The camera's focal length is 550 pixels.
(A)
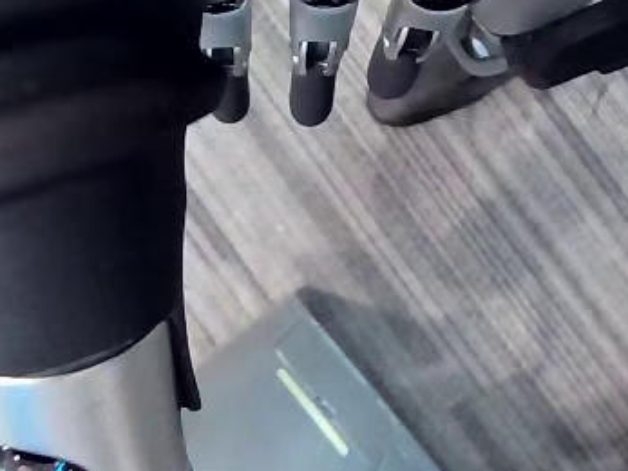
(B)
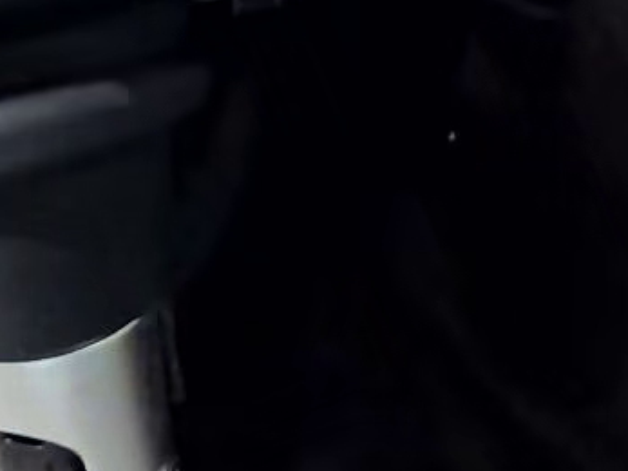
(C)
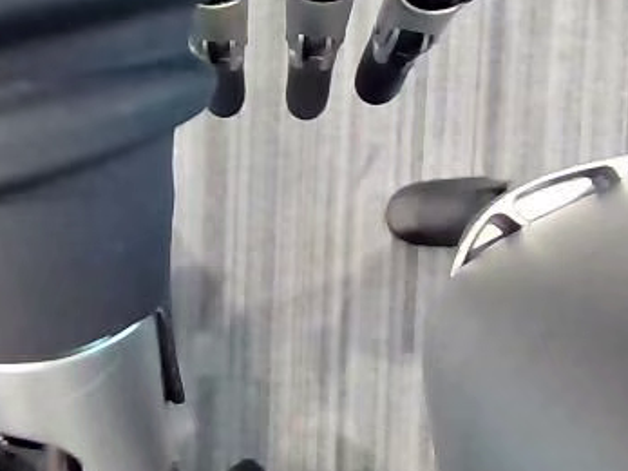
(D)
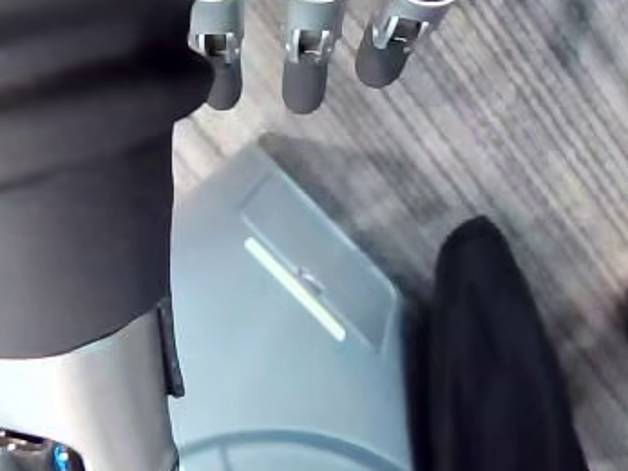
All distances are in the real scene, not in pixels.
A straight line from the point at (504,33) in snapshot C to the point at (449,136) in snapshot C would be 113 millimetres long.
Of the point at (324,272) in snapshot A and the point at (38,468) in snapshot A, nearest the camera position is the point at (38,468) in snapshot A.
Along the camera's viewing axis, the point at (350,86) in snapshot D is 491 millimetres out.
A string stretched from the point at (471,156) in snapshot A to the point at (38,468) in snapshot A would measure 550 millimetres.
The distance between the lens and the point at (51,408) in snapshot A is 56 millimetres.
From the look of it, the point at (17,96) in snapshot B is 44 millimetres from the camera.
